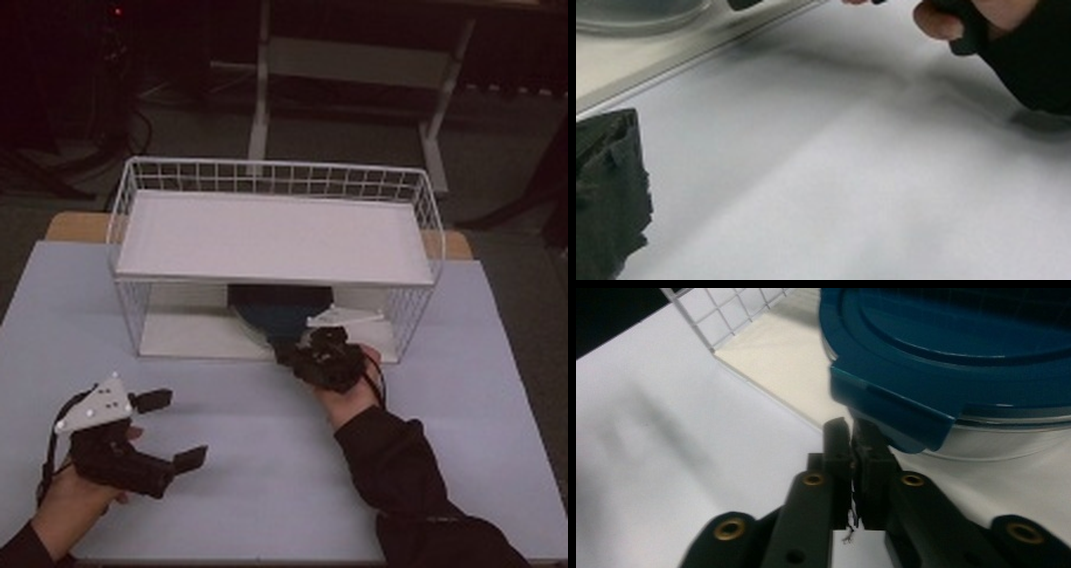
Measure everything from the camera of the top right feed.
- Depth estimate for the surface at (945,18), please. (in centimeters) Round it.
- Looks like 27 cm.
- What's the camera depth reading for the surface at (761,18)? (in centimeters) Round it.
- About 32 cm.
- Calculate the distance from the surface at (850,261) to the surface at (945,18). (in centimeters) Round it.
- Best guess: 15 cm.
- At what distance from the camera does the surface at (827,47) appear? (in centimeters) Round it.
- 33 cm or so.
- Out of the surface at (736,258) and the surface at (834,123), which one is the farther away?
- The surface at (834,123) is more distant.
- Guess how far the surface at (850,261) is from the lens. (in centimeters) Round it.
- Depth: 21 cm.
- Estimate depth: the surface at (1054,216). (in centimeters) Round it.
- Close to 26 cm.
